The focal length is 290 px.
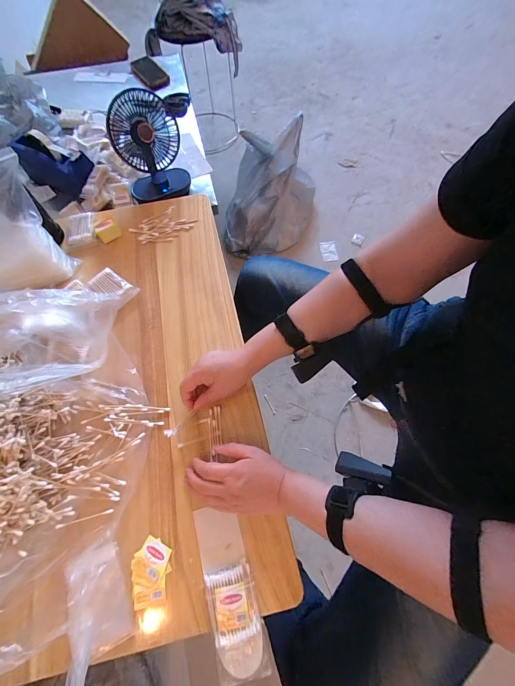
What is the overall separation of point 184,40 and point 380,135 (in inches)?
40.55

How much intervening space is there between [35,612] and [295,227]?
1283mm

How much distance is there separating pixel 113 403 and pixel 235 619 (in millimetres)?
339

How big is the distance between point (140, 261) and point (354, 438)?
81.1cm

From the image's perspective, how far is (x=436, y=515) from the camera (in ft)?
0.968

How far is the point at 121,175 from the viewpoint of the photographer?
2.336 ft

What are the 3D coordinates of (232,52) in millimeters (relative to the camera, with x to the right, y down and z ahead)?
(-114, -1306, 1249)

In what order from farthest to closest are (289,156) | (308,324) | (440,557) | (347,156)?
(347,156)
(289,156)
(308,324)
(440,557)

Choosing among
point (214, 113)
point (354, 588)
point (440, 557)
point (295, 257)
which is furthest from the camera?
point (214, 113)

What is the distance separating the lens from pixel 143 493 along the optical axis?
1.386ft

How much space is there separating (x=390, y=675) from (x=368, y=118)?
206.3cm

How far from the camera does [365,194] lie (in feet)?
4.374

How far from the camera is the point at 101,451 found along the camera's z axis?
439mm

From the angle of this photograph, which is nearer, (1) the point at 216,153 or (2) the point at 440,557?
(2) the point at 440,557

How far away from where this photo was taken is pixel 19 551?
36.1 cm

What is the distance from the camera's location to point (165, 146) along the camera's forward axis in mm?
685

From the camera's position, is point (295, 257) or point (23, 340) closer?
point (23, 340)

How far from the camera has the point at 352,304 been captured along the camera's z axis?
1.323 ft

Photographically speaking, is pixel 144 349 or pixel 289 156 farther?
pixel 289 156

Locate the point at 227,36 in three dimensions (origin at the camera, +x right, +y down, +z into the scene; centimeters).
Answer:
(-12.9, -129.6, 117.0)

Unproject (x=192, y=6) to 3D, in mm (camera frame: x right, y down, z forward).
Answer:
(-254, -1312, 1074)

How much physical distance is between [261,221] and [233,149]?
2.108ft

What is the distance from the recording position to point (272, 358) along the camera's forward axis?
43.4 centimetres
